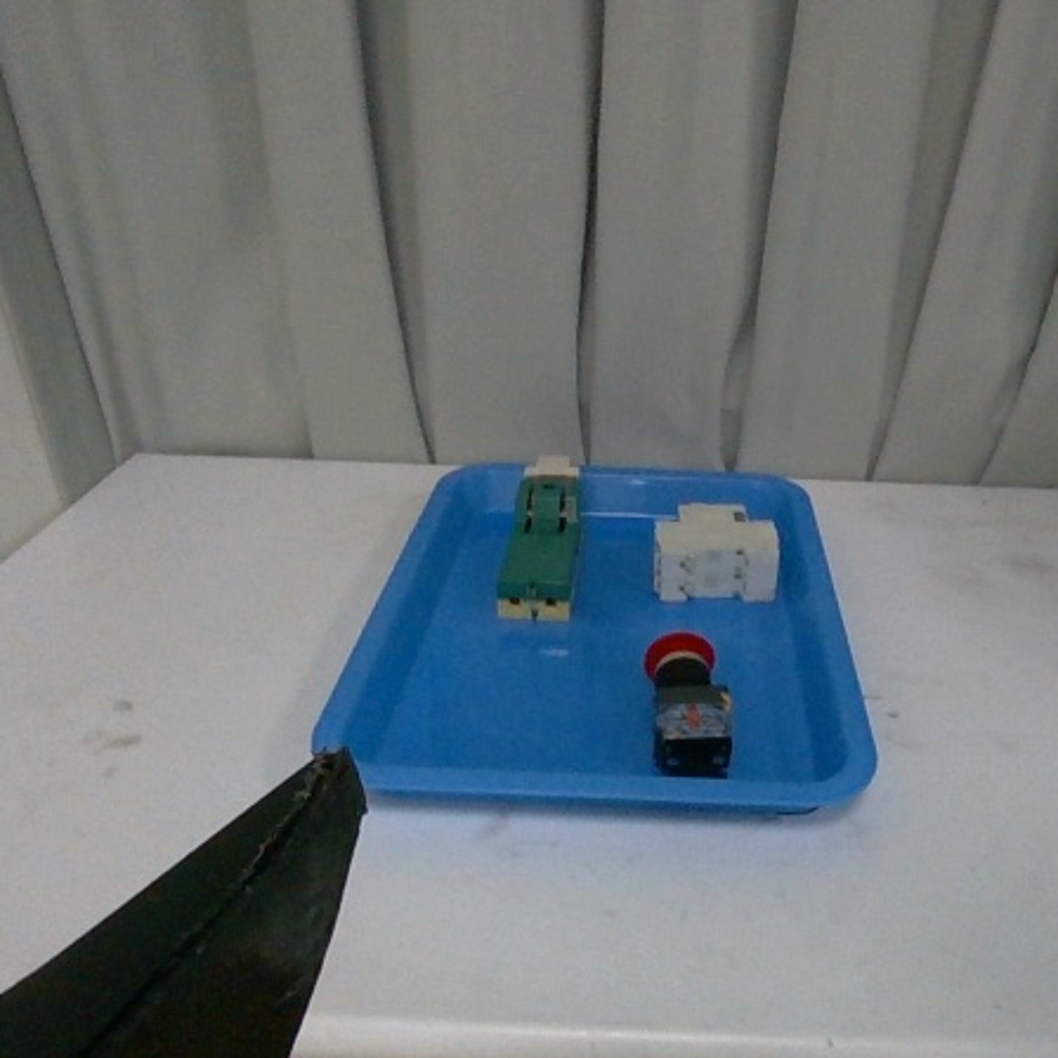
Input: Which side of the frame should the arm head for if it wants to touch the white blocky component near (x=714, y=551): left or right?
A. right
B. left
Output: A.
Input: From the middle of the image, which direction, left or right, should a sideways sweep go so that it meets the white blocky component on its way to the border?
A. left
B. right
Output: B.
